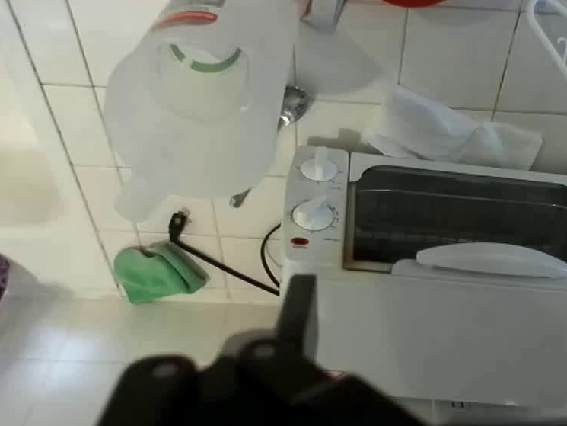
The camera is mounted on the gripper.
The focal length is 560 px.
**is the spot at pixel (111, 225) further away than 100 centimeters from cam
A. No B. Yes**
A

